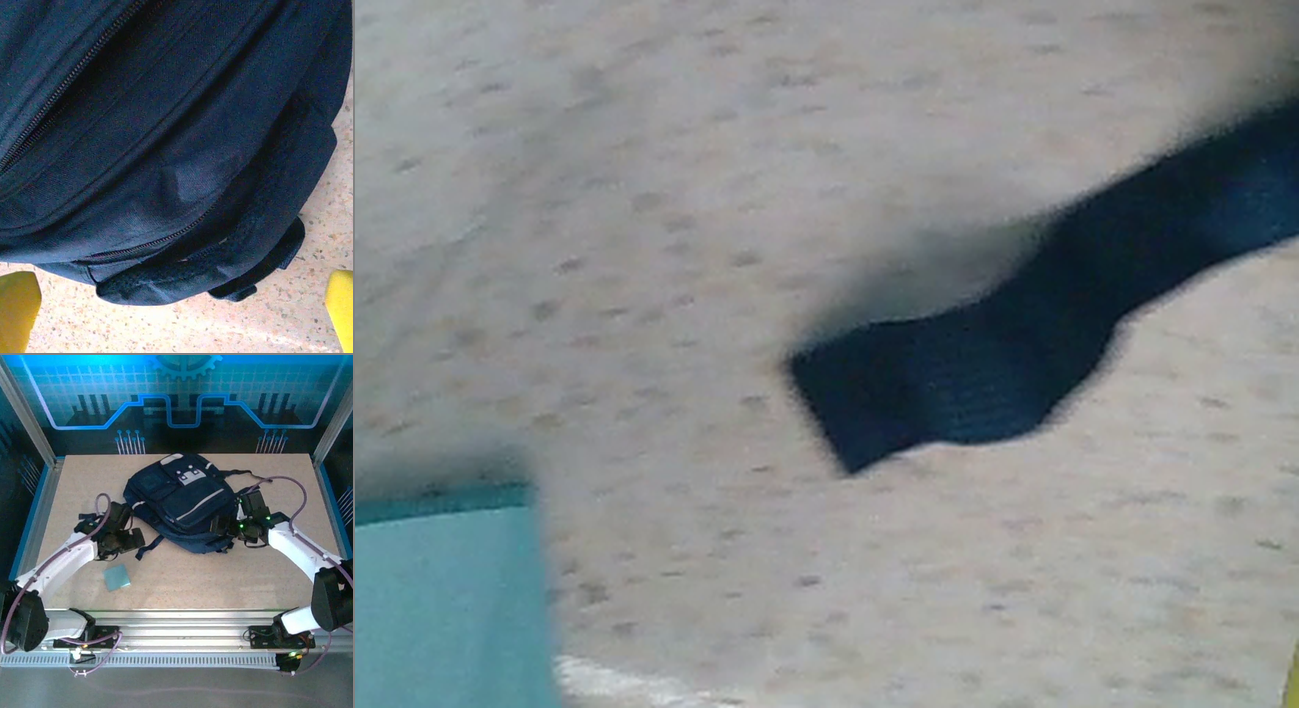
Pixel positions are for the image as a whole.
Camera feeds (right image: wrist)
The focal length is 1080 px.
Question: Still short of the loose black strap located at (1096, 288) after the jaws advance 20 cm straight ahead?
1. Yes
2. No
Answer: 2

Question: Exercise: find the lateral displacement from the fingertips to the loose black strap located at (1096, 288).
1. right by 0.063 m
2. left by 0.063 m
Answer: 1

